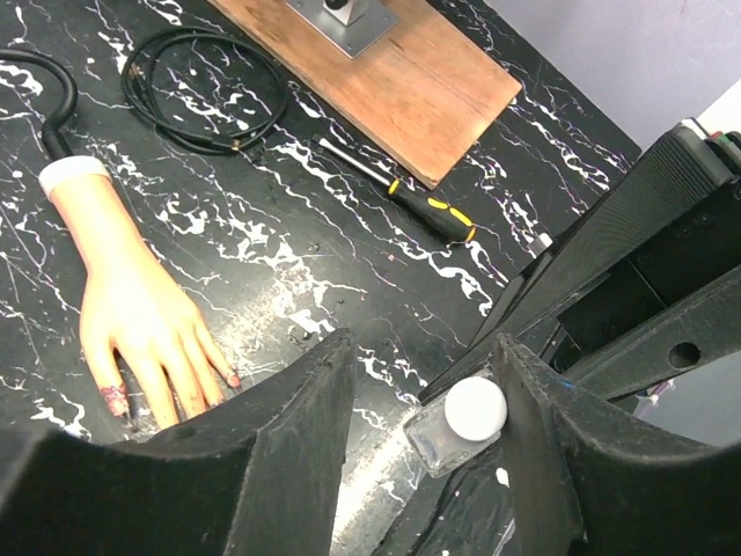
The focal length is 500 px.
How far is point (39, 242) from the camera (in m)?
0.413
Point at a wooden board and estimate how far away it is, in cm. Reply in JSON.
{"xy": [423, 92], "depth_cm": 60.6}
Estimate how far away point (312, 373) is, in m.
0.105
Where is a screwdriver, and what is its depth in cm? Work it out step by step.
Location: (440, 214)
Endpoints: (321, 137), (473, 237)
Size in pixels = √((473 - 321)² + (237 - 137)²) = 182 px
Actual size ≈ 19.7 cm
Depth = focal length × actual size / size in pixels = 500 × 19.7 / 182 = 54.1 cm
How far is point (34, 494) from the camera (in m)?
0.032
